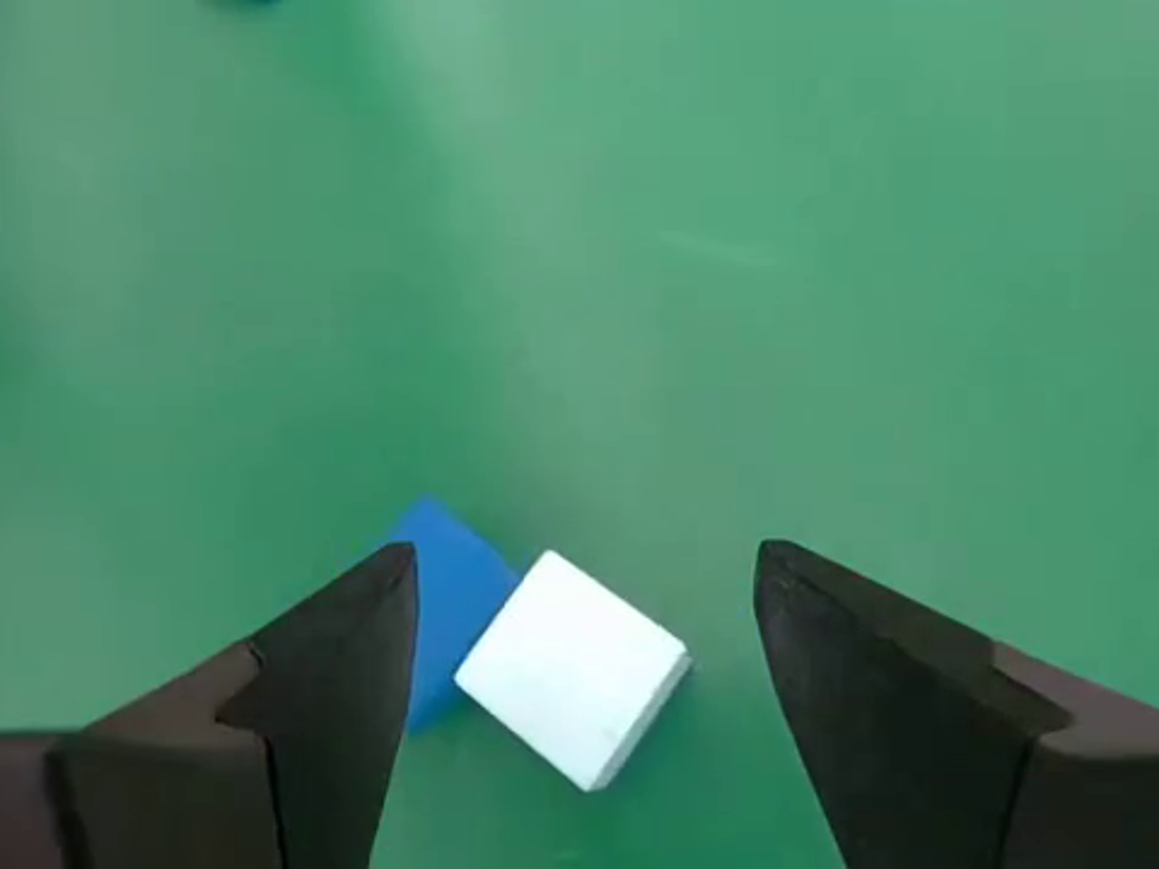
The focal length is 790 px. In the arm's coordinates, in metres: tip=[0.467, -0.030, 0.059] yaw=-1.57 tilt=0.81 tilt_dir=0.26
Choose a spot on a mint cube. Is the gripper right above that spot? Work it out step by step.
Mint cube: at (573, 669)
Spot straight below the gripper: (613, 614)
Gap right in the picture ≈ -0.008 m
Gap up in the picture ≈ -0.009 m
Picture right, in the arm's axes = (cos(yaw), sin(yaw)) = (cos(-1.57), sin(-1.57)) = (0.001, -1.000)
Picture up, in the arm's axes = (-sin(yaw), cos(yaw)) = (1.000, 0.001)
Move = gap right × picture right + gap up × picture up = -0.008 × (0.001, -1.000) + (-0.009) × (1.000, 0.001) = (-0.009, 0.008) m
Target = tip + move = (0.467, -0.030) + (-0.009, 0.008) = (0.458, -0.022) m
Length of the move = √((-0.009)² + 0.008²) = 0.012 m
Lined up (within 0.02 m)? 0.012 < 0.02, so yes
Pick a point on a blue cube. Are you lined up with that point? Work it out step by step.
Blue cube: at (435, 640)
Spot straight below the gripper: (613, 614)
Gap right in the picture ≈ -0.036 m
Gap up in the picture ≈ -0.001 m
Picture right, in the arm's axes = (cos(yaw), sin(yaw)) = (cos(-1.57), sin(-1.57)) = (0.001, -1.000)
Picture up, in the arm's axes = (-sin(yaw), cos(yaw)) = (1.000, 0.001)
Move = gap right × picture right + gap up × picture up = -0.036 × (0.001, -1.000) + (-0.001) × (1.000, 0.001) = (-0.001, 0.036) m
Target = tip + move = (0.467, -0.030) + (-0.001, 0.036) = (0.466, 0.006) m
Length of the move = √((-0.001)² + 0.036²) = 0.036 m
Lined up (within 0.02 m)? 0.036 ≥ 0.02, so no
